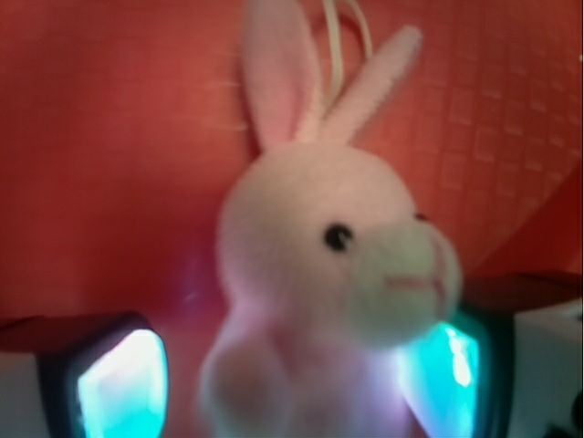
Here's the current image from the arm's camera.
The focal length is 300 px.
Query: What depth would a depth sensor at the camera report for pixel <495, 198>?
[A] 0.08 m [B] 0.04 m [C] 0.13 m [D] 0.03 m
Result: [A] 0.08 m
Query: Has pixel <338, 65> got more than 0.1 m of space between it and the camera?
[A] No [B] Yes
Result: [A] No
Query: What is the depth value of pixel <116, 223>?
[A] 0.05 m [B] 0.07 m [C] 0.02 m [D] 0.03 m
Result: [B] 0.07 m
